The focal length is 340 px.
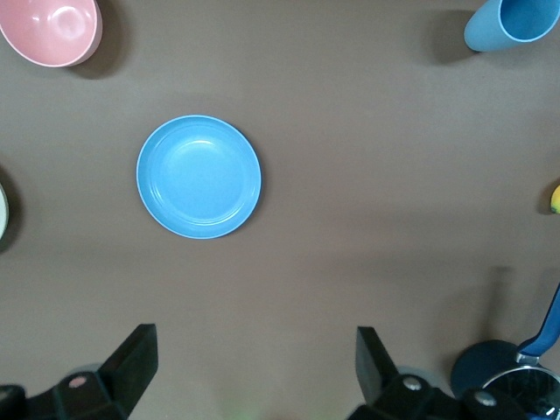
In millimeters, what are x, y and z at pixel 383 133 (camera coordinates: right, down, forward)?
(163, -125, 543)

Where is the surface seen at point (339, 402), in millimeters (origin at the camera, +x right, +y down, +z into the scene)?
(110, 370, 648)

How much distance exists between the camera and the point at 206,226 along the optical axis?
566mm

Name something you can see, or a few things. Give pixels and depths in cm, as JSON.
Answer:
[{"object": "sky blue plate", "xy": [199, 175], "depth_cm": 55.2}]

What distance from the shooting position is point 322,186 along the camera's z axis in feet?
1.838

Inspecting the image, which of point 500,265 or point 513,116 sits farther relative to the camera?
point 500,265

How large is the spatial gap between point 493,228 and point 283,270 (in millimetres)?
366

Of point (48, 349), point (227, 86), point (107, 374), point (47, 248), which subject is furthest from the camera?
point (48, 349)

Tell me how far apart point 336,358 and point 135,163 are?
1.630 ft

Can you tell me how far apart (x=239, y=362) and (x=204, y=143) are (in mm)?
404

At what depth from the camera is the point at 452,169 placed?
55.4 cm

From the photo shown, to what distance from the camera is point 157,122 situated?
1.772 feet

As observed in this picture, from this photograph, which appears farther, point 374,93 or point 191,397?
point 191,397

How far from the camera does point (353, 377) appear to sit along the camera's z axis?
0.636 meters

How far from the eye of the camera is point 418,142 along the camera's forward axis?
21.47 inches

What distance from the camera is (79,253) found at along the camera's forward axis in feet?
1.919

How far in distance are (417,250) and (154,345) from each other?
0.524 m

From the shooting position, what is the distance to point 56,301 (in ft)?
1.981
